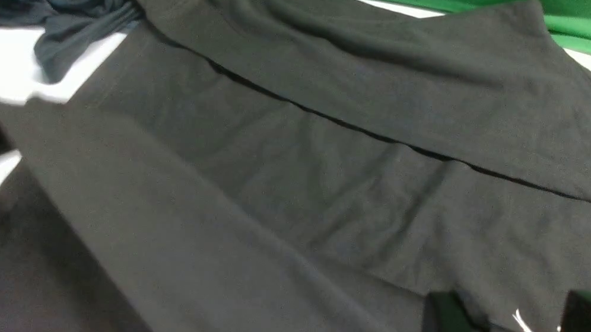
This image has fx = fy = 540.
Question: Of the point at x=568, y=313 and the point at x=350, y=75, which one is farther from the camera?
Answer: the point at x=350, y=75

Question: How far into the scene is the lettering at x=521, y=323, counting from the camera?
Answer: 36.6 centimeters

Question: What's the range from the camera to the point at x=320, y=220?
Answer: 43.4 centimeters

